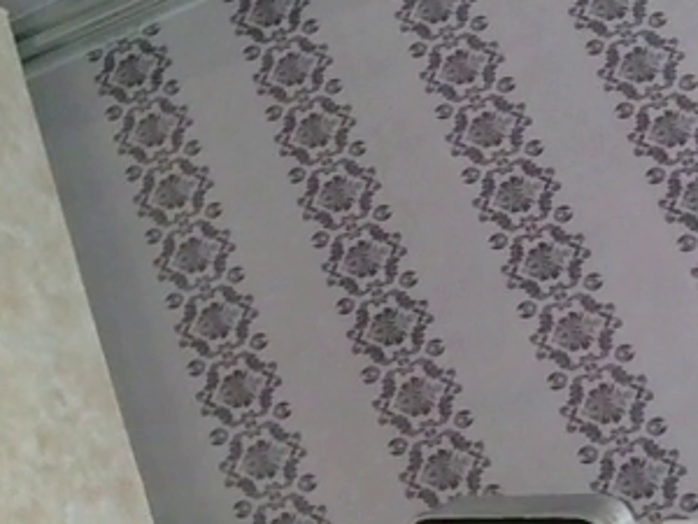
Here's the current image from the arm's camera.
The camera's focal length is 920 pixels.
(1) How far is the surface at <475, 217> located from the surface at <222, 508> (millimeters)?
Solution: 305 millimeters
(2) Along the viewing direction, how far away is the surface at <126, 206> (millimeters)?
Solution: 807 millimeters
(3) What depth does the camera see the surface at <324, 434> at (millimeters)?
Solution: 730 millimeters
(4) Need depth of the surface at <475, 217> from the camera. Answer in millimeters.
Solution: 733 millimeters
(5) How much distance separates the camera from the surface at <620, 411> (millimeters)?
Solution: 679 millimeters
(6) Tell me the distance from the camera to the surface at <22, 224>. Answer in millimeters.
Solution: 682 millimeters
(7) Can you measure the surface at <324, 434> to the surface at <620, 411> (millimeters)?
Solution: 231 millimeters
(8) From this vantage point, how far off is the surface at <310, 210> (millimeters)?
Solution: 768 millimeters
